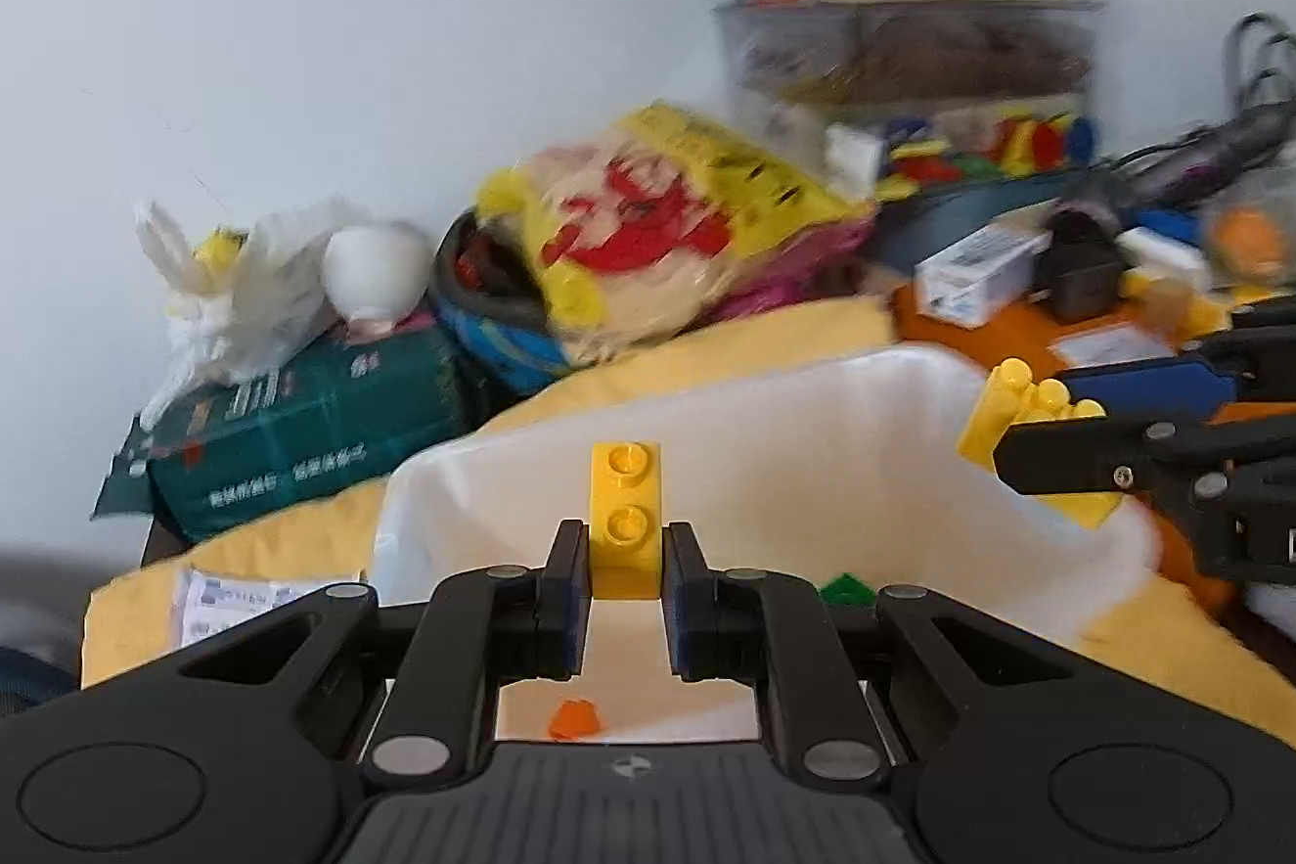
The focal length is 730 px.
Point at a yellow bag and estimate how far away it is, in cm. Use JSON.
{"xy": [675, 229], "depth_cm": 49.0}
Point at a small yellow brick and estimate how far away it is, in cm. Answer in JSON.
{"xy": [623, 513], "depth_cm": 13.3}
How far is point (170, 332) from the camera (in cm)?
49.8
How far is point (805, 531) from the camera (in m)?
0.371
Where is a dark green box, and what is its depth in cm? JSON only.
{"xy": [313, 434], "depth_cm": 50.4}
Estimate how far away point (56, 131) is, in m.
0.482
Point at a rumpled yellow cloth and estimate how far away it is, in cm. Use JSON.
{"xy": [1184, 669], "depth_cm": 26.6}
